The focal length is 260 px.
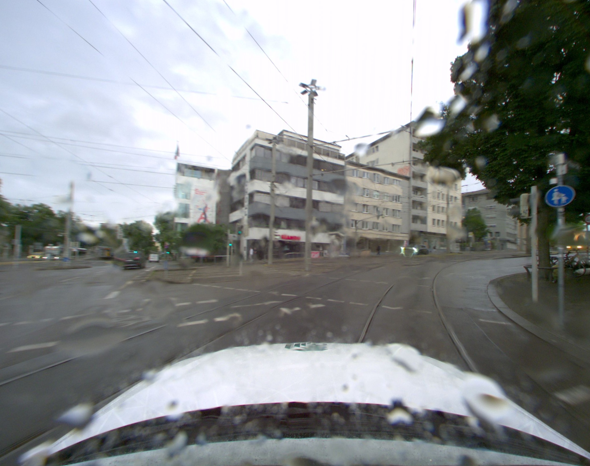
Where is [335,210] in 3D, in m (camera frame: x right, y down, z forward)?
(6.34, -3.49, 40.22)

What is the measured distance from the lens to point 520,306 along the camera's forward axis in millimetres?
6140

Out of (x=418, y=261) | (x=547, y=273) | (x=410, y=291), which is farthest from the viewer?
(x=418, y=261)

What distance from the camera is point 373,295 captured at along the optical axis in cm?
788

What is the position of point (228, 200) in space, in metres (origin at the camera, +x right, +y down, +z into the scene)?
(-11.61, -5.58, 46.21)

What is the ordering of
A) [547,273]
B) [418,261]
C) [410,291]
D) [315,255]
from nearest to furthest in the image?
[410,291] → [547,273] → [418,261] → [315,255]

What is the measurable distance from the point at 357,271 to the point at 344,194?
92.0 feet

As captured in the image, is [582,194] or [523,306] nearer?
[523,306]

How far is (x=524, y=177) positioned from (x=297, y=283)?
372 inches

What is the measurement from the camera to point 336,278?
11.9m

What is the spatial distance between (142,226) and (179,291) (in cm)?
7720

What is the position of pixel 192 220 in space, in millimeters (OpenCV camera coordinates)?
(-16572, -2030, 42432)

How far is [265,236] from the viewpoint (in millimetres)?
34359

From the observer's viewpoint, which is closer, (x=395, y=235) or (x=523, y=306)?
(x=523, y=306)

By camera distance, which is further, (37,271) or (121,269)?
(37,271)

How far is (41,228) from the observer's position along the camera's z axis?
71.1 metres

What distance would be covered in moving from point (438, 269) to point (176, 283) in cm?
1460

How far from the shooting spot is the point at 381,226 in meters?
44.8

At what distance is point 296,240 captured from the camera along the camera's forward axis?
3651cm

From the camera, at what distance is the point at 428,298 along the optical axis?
7.33m

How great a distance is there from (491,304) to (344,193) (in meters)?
35.6

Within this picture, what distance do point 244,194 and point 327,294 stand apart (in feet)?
102

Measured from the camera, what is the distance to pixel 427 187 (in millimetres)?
50198
